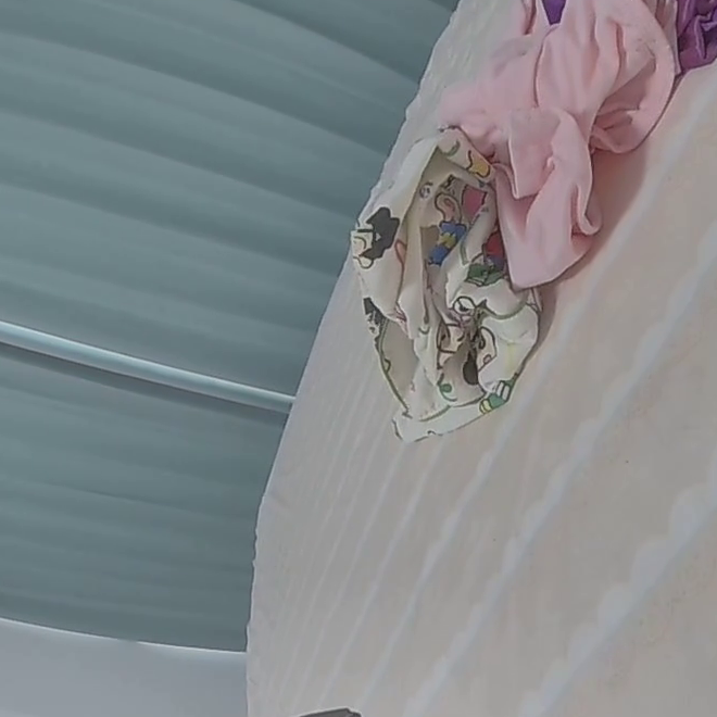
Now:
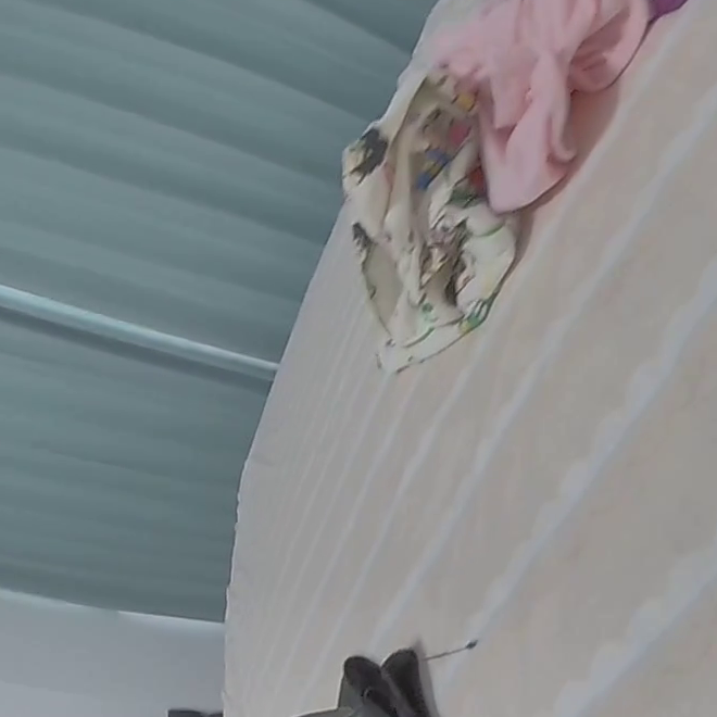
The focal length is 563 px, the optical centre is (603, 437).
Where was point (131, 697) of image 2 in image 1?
out of view
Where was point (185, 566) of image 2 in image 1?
[204, 598]
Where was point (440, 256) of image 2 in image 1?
[458, 335]
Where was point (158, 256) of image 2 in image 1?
[170, 291]
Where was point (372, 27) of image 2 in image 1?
[376, 55]
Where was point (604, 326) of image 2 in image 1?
[641, 436]
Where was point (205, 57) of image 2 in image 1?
[211, 90]
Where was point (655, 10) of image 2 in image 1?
[684, 63]
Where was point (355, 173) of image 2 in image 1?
[365, 256]
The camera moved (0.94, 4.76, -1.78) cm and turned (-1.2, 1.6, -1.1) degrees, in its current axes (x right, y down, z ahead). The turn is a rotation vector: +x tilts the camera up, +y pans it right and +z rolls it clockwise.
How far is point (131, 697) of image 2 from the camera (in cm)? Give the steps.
Same point in image 1: out of view, so can't triangulate
Estimated depth: about 184.9 cm
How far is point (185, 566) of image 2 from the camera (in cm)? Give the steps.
Same point in image 1: (204, 598)
Lens distortion: too large to triangulate
Estimated depth: about 207.0 cm
